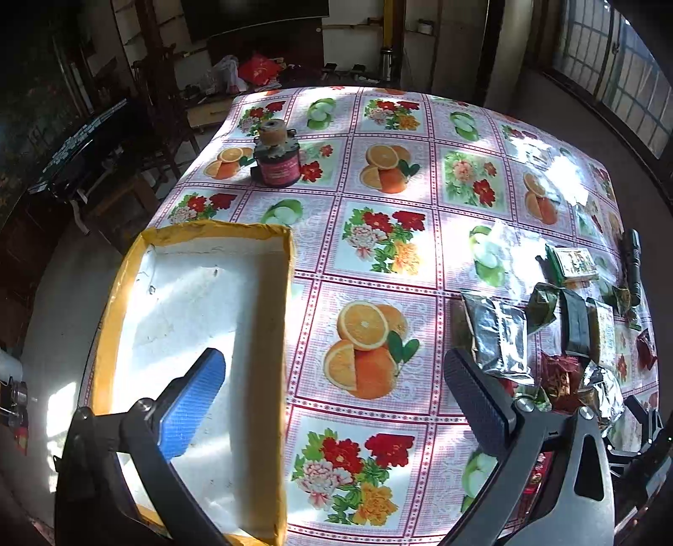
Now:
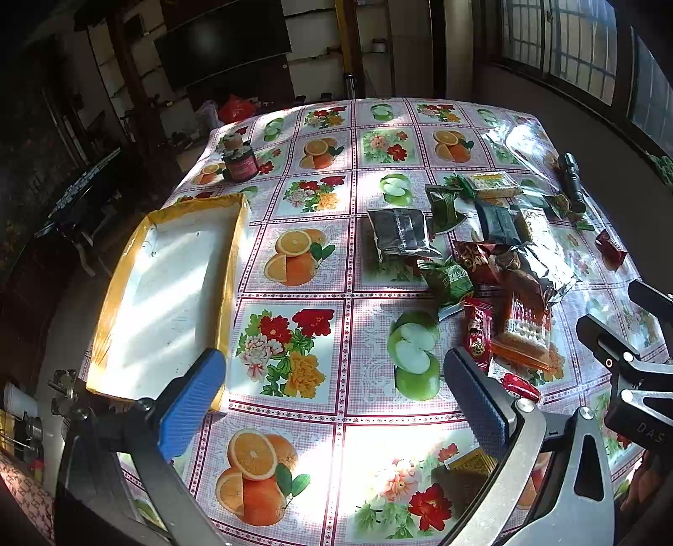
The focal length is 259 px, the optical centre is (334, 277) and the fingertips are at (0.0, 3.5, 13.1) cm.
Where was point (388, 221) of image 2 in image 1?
[489, 323]
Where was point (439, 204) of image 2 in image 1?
[542, 307]
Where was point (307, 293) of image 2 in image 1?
[383, 412]
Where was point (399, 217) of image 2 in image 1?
[501, 320]
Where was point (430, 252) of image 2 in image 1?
[527, 376]
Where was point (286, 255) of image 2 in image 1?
[354, 345]
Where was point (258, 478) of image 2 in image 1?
out of view
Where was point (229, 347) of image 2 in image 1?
[282, 473]
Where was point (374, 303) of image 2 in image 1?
[458, 430]
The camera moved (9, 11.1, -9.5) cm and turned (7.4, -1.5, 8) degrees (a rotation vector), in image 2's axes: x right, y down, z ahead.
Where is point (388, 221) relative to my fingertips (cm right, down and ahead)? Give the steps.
Match in image 1: (489, 323)
Lens distortion: too large to triangulate
Estimated depth ≈ 28.6 cm
Right of the camera ≈ 6.2 cm
Down from the camera ≈ -6.4 cm
From the fingertips = (right, down, depth) - fingertips = (6.2, -6.4, 28.6) - (0.0, 3.5, 13.1) = (6.2, -9.9, 15.5) cm
Between the fingers? no
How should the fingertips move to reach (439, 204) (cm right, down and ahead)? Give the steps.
Match in image 1: (542, 307)
Lens distortion: too large to triangulate
Estimated depth ≈ 28.0 cm
Right of the camera ≈ 12.5 cm
Down from the camera ≈ -8.6 cm
From the fingertips = (right, down, depth) - fingertips = (12.5, -8.6, 28.0) - (0.0, 3.5, 13.1) = (12.5, -12.1, 14.9) cm
Between the fingers? no
